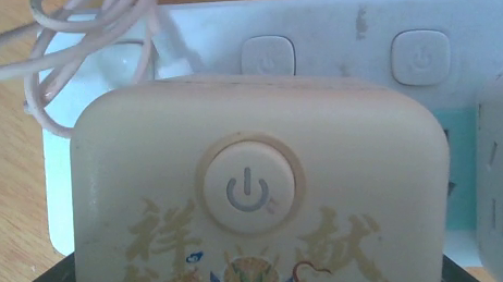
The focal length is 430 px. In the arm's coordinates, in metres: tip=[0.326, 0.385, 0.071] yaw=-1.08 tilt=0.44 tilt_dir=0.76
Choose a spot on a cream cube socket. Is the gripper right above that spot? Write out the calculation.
Cream cube socket: at (259, 219)
Going straight down, the gripper lands at: (258, 258)
Error right in the image ≈ 0.005 m
Error up in the image ≈ 0.018 m
Image right, in the arm's axes = (cos(yaw), sin(yaw)) = (cos(-1.08), sin(-1.08)) = (0.471, -0.882)
Image up, in the arm's axes = (-sin(yaw), cos(yaw)) = (0.882, 0.471)
Move = error right × image right + error up × image up = 0.005 × (0.471, -0.882) + 0.018 × (0.882, 0.471) = (0.018, 0.004) m
Goal = tip + move = (0.326, 0.385) + (0.018, 0.004) = (0.344, 0.389) m
Distance to move = √(0.018² + 0.004²) = 0.018 m
Lined up (within 0.02 m)? 0.018 < 0.02, so yes
